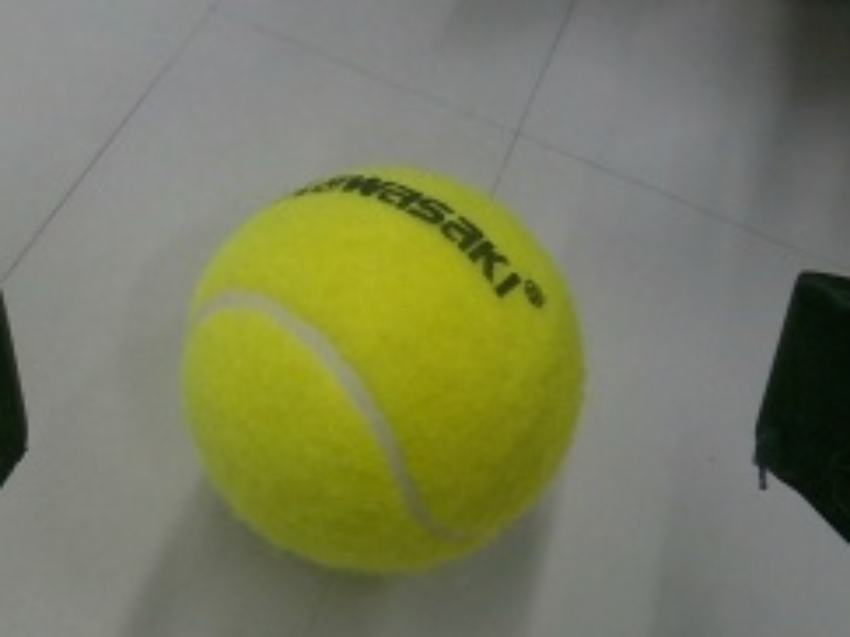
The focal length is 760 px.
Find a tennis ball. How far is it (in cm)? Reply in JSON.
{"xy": [386, 372], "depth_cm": 10.0}
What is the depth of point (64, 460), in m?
0.150
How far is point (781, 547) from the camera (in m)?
0.161
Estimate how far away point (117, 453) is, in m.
0.152
